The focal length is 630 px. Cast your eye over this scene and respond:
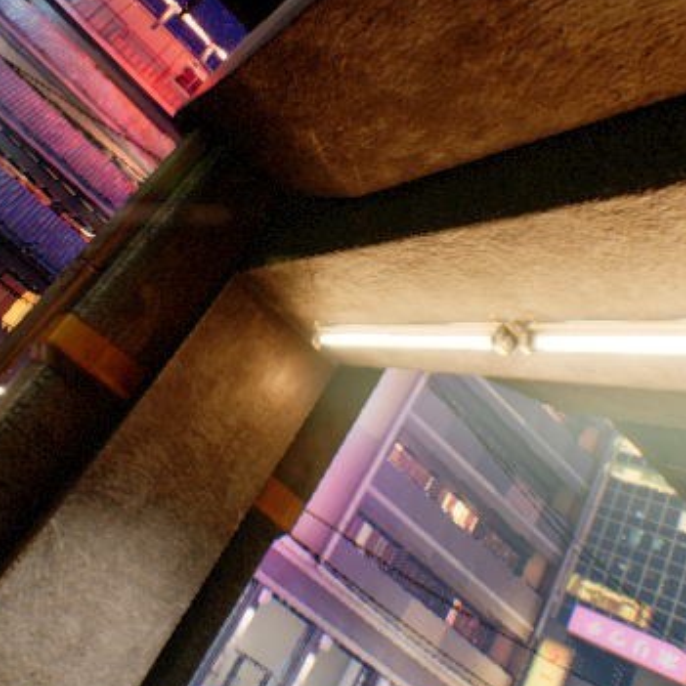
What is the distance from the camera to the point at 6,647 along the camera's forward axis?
16.5 feet

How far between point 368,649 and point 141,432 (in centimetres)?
2073

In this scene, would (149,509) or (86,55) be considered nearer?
(149,509)

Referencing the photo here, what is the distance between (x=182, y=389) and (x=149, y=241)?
1520 millimetres

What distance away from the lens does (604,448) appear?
101 feet

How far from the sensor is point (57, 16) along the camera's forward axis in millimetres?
22532

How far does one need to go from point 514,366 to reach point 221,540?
3153mm

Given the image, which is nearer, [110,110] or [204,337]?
[204,337]

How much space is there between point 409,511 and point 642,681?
18178mm

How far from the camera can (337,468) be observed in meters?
23.0

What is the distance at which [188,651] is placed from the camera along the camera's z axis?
249 inches

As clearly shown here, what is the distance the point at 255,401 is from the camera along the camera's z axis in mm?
6242

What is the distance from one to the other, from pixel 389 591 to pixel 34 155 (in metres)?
19.4

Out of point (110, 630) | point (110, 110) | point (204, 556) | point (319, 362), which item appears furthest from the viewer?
point (110, 110)

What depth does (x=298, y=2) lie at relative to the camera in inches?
185

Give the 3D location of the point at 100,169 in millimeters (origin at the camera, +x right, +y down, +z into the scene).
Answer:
(-8210, -5863, 19630)

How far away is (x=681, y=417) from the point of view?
5.49 metres

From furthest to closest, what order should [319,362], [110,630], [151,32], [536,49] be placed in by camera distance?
[151,32] > [319,362] > [110,630] > [536,49]

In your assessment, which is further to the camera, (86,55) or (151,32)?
(151,32)

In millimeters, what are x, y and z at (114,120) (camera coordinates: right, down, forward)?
(-8449, -8210, 21237)

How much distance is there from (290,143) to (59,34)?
835 inches

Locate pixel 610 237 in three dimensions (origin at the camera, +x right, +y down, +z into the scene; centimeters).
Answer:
(126, -53, 318)

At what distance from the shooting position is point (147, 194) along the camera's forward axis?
246 inches
